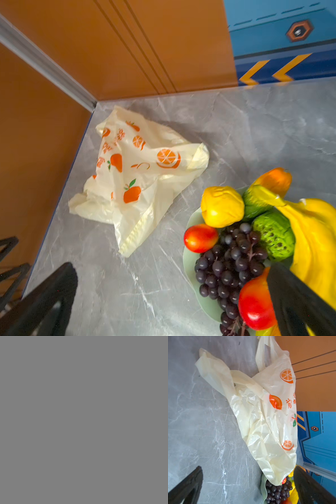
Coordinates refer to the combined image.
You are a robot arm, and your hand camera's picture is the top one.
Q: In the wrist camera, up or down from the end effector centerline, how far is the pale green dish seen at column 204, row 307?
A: down 270 mm
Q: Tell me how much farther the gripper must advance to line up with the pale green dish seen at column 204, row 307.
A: roughly 128 mm
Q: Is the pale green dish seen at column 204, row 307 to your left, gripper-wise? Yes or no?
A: no
